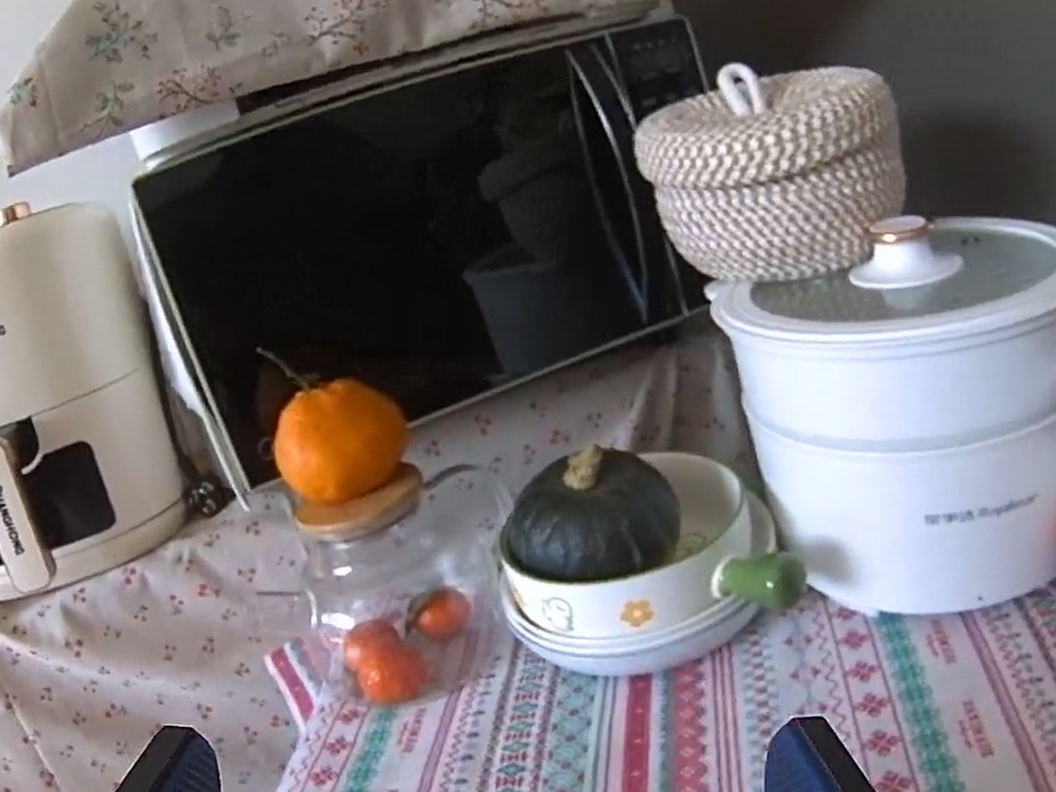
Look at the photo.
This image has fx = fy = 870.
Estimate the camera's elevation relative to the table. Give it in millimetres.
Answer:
316mm
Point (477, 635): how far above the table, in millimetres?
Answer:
0mm
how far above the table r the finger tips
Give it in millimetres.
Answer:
232mm
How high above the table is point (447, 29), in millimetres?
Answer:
395mm
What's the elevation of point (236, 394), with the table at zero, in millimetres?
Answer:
193mm
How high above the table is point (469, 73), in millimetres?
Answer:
359mm
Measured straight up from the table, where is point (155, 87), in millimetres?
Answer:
413mm
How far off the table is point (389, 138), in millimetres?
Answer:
329mm
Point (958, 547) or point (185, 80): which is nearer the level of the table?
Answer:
point (958, 547)
